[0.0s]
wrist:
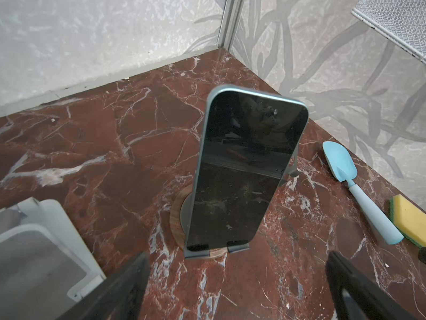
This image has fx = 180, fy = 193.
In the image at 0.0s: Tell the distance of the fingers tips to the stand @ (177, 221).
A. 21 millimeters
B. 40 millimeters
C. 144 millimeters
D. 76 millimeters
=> C
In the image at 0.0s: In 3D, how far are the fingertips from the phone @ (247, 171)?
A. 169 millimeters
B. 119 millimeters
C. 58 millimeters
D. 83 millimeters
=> C
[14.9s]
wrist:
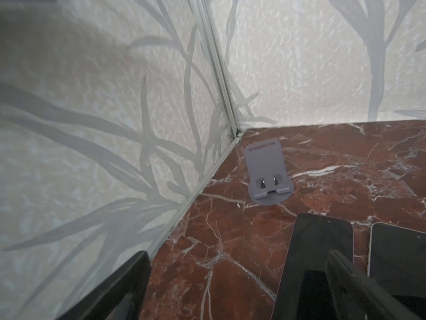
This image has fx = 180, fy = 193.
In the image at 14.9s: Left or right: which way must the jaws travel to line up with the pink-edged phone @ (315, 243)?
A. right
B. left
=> A
